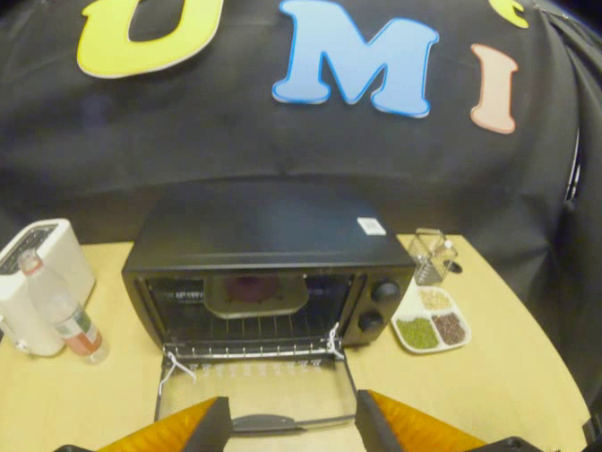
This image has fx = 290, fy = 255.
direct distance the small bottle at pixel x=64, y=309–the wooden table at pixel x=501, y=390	71.6 cm.
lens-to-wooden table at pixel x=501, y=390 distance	33.3 cm.
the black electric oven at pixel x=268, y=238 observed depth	34.6 cm.
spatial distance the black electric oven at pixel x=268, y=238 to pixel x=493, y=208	76.4 cm.
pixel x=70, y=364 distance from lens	30.6 cm.
